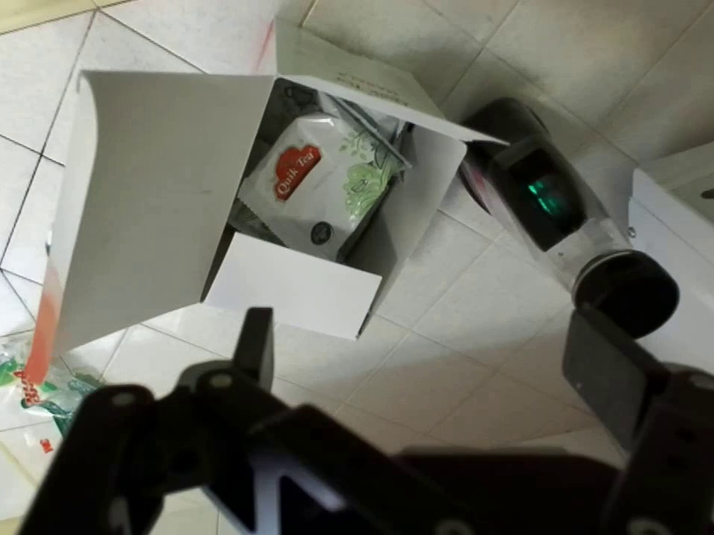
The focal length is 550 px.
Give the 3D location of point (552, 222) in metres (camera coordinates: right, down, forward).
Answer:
(0.102, -0.024, 0.296)

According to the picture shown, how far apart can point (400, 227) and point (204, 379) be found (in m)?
0.216

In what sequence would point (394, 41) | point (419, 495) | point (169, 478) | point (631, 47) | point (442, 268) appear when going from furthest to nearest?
point (442, 268) > point (631, 47) > point (394, 41) > point (169, 478) > point (419, 495)

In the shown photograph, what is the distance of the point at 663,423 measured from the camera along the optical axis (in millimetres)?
99

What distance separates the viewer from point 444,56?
1.200 feet

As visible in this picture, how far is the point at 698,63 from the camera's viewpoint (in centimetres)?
39.5

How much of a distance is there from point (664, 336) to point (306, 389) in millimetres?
307

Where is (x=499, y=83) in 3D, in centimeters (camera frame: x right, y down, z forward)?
(9.6, -12.5, 38.1)

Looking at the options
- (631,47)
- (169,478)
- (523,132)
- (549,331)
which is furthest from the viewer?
(549,331)

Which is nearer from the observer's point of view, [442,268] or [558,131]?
[558,131]

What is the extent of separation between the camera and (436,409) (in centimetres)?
56.9

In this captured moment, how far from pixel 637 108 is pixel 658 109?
0.053 feet

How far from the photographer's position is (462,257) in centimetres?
46.1

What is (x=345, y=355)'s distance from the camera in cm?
50.8

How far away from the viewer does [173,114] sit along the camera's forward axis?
0.195 meters

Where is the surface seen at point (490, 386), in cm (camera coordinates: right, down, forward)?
(13.3, 11.9, 56.1)

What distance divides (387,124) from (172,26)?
14.8 centimetres

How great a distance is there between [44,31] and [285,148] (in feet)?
0.574

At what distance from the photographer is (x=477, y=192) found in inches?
15.12

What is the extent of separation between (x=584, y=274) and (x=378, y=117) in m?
0.135

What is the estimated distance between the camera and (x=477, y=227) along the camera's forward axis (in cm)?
44.6

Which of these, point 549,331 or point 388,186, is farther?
point 549,331

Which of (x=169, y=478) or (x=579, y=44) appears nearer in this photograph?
(x=169, y=478)
